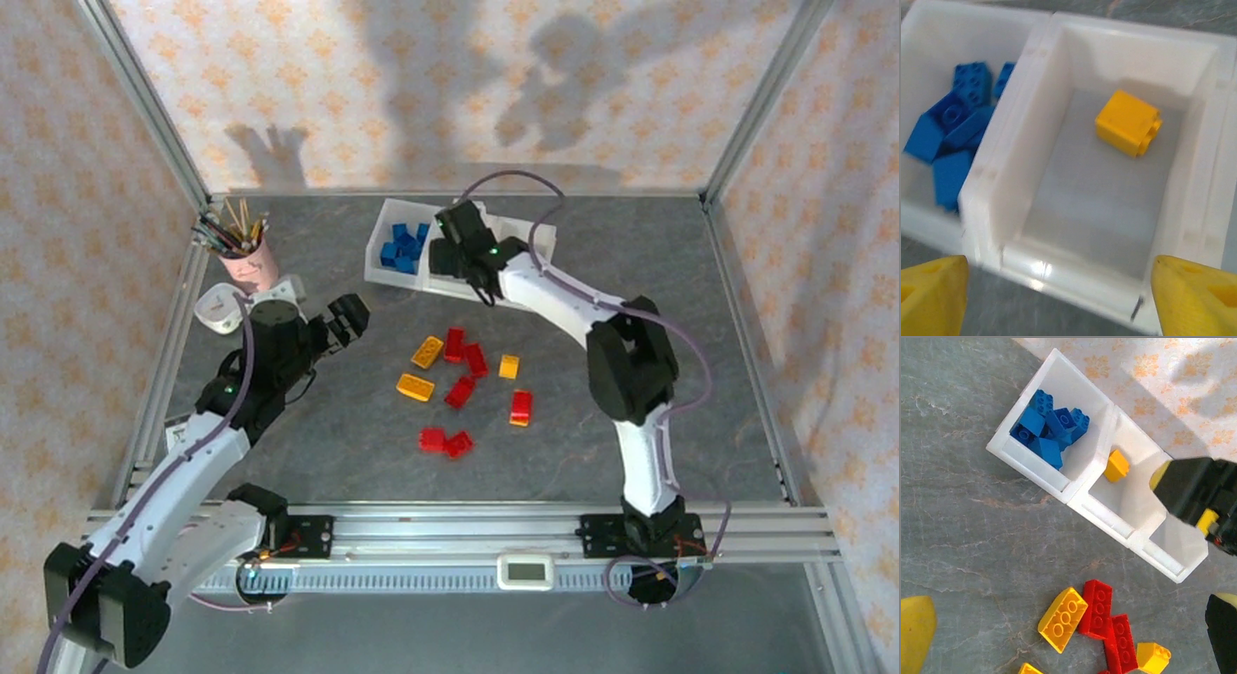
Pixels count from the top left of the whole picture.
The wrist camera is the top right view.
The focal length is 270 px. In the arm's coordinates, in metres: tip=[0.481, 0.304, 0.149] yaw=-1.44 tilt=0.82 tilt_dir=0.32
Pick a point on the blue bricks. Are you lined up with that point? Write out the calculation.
Blue bricks: at (956, 127)
Spot straight below the gripper: (1085, 267)
Error right in the picture ≈ -0.095 m
Error up in the picture ≈ 0.100 m
Picture right, in the arm's axes = (cos(yaw), sin(yaw)) = (cos(-1.44), sin(-1.44)) = (0.130, -0.991)
Picture up, in the arm's axes = (-sin(yaw), cos(yaw)) = (0.991, 0.130)
Move = error right × picture right + error up × picture up = -0.095 × (0.130, -0.991) + 0.100 × (0.991, 0.130) = (0.087, 0.107) m
New position = tip + move = (0.481, 0.304) + (0.087, 0.107) = (0.568, 0.411) m
Distance to move = √(0.087² + 0.107²) = 0.138 m
Lined up (within 0.02 m)? 0.138 ≥ 0.02, so no
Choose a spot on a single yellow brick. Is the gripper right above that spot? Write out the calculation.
Single yellow brick: at (1128, 122)
Spot straight below the gripper: (1085, 267)
Error right in the picture ≈ 0.035 m
Error up in the picture ≈ 0.102 m
Picture right, in the arm's axes = (cos(yaw), sin(yaw)) = (cos(-1.44), sin(-1.44)) = (0.130, -0.991)
Picture up, in the arm's axes = (-sin(yaw), cos(yaw)) = (0.991, 0.130)
Move = error right × picture right + error up × picture up = 0.035 × (0.130, -0.991) + 0.102 × (0.991, 0.130) = (0.106, -0.021) m
New position = tip + move = (0.481, 0.304) + (0.106, -0.021) = (0.587, 0.283) m
Distance to move = √(0.106² + (-0.021)²) = 0.108 m
Lined up (within 0.02 m)? 0.108 ≥ 0.02, so no
